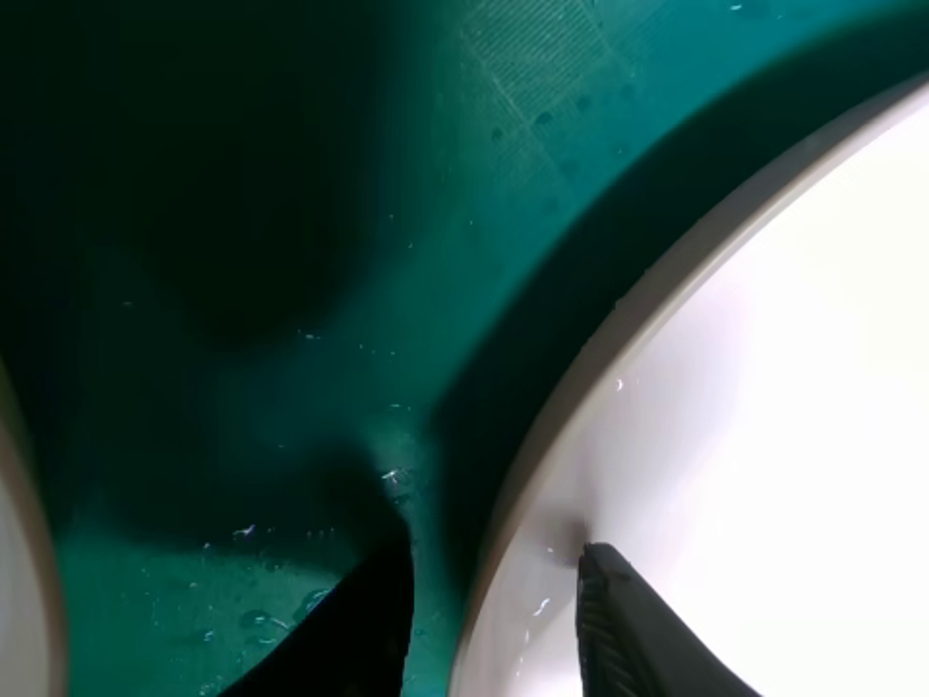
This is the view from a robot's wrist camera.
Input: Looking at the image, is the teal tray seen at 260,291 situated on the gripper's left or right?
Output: left
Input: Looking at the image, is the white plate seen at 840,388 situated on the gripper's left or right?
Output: right
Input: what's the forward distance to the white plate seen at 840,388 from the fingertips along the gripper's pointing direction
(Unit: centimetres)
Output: about 1.5 cm
